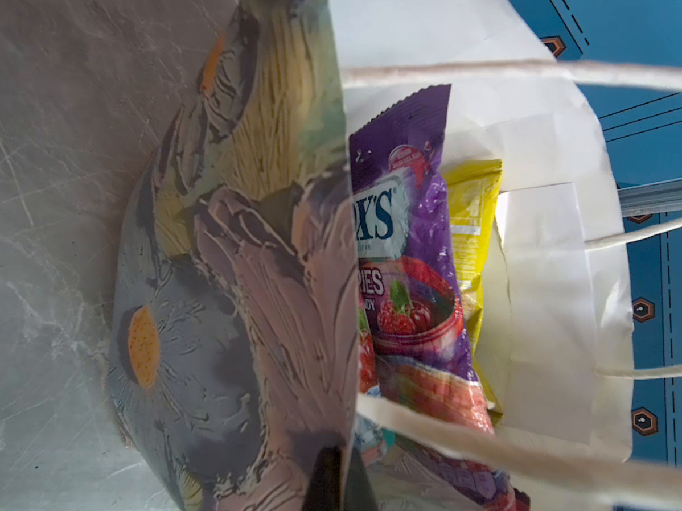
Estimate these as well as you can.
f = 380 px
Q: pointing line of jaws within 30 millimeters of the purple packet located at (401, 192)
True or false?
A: false
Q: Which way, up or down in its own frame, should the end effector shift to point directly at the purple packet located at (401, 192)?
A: up
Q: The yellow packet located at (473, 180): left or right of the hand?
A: right
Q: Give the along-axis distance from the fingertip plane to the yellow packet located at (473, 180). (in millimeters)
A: 141 millimeters
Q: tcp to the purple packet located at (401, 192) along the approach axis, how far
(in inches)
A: 2.9 inches
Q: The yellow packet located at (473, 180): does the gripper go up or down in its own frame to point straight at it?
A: up
